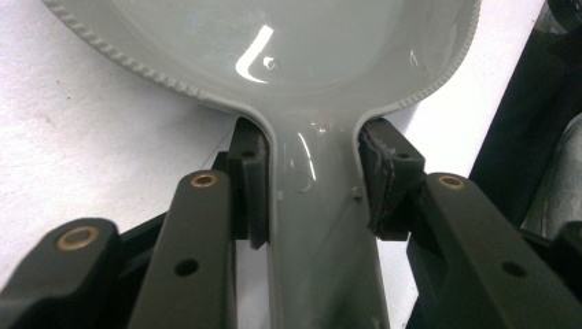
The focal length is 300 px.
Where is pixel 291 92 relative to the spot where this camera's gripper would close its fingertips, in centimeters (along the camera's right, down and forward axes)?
(-0.4, -2.4, 1.0)

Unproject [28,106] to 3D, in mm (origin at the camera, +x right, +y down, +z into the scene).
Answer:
(-86, -19, 97)

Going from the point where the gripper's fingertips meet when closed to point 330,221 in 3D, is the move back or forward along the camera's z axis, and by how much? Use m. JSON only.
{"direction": "back", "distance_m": 0.019}

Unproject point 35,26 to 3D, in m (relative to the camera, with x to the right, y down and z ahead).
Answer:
(-0.088, -0.048, 0.102)

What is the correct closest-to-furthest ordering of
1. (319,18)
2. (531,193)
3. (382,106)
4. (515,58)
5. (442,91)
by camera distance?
(382,106) → (319,18) → (442,91) → (515,58) → (531,193)

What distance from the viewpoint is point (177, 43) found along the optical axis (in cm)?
10.7

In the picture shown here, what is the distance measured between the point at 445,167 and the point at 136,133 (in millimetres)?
136

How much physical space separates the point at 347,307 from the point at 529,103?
1.125 ft

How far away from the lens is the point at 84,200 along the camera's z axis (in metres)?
0.097

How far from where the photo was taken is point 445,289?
6.3cm

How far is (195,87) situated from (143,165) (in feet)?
0.121

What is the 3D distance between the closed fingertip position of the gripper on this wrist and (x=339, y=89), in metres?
0.034

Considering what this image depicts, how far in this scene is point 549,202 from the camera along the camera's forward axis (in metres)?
0.252

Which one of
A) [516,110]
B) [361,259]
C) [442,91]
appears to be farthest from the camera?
[516,110]

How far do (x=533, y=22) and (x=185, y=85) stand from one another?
218mm

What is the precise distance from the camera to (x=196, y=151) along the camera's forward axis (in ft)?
0.361

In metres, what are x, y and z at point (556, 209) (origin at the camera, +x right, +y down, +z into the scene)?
(0.221, 0.037, 0.246)

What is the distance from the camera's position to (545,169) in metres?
0.266

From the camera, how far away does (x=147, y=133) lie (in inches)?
4.17

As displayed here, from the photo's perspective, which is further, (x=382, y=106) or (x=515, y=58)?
(x=515, y=58)

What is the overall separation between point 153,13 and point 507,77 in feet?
0.603

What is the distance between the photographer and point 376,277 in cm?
8.2

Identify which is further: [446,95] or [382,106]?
[446,95]

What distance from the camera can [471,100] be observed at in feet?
0.515

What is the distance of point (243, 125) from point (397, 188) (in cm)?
5.2

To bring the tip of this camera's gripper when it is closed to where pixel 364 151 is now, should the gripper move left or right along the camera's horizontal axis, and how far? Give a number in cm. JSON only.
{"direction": "right", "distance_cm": 1.9}

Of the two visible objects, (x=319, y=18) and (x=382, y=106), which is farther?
(x=319, y=18)
